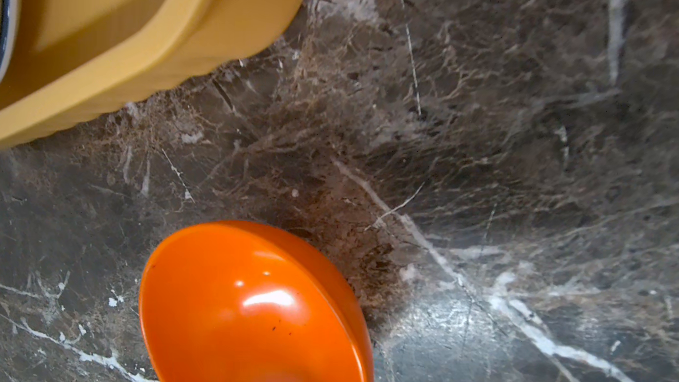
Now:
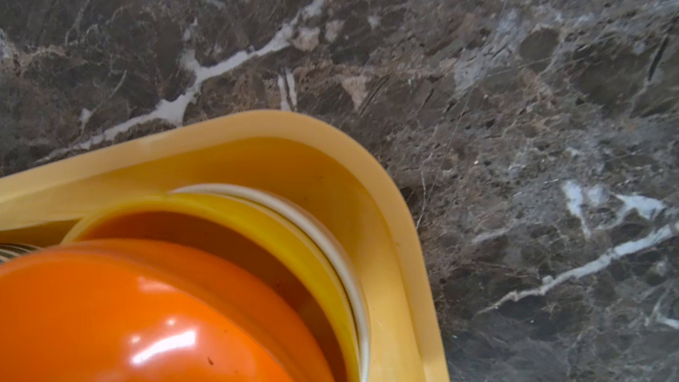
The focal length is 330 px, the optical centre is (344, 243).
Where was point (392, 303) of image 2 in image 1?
out of view
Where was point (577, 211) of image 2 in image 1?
out of view
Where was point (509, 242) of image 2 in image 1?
out of view
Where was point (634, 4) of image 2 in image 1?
out of view
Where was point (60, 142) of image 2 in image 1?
out of view
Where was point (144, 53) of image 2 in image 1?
out of view
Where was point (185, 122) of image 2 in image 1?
out of view
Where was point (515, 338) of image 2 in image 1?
out of view
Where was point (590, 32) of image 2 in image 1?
out of view
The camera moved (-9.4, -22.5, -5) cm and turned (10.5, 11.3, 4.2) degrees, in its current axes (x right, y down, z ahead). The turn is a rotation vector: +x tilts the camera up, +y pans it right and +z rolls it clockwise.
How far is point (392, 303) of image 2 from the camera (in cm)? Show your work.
Same point in image 1: out of view, so can't triangulate
Estimated depth ≈ 17.4 cm
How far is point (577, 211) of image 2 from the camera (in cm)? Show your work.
Same point in image 1: out of view, so can't triangulate
Estimated depth ≈ 15.8 cm
